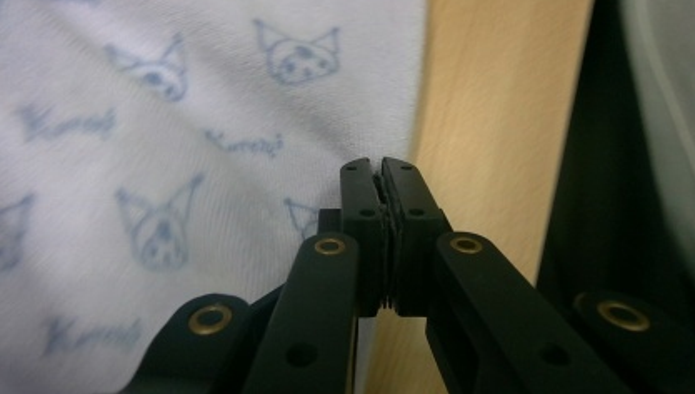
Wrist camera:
distance from camera to the point at (245,236) ... 11.6 centimetres
distance from camera to the point at (434,251) ... 7.7 centimetres
distance from camera to the point at (72,232) ... 11.1 centimetres
distance from camera to the point at (485,244) ... 7.6 centimetres
distance from camera to the point at (499,276) ... 6.6 centimetres
distance from camera to the point at (139,176) ... 11.7 centimetres
the point at (350,55) depth ... 12.7 centimetres
